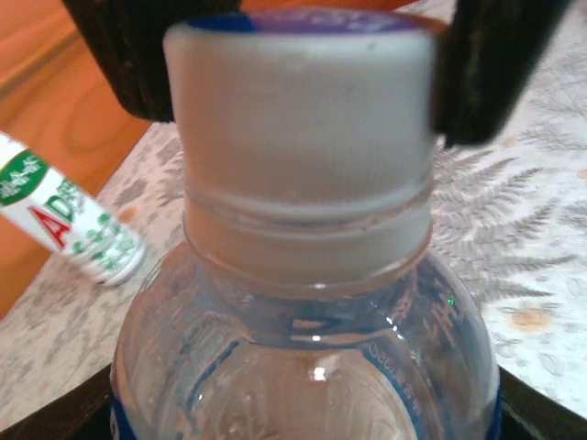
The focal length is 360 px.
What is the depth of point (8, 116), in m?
0.525
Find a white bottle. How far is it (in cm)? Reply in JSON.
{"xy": [69, 229], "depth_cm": 32.5}
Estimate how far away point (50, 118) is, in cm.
57.7
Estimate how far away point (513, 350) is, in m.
0.179
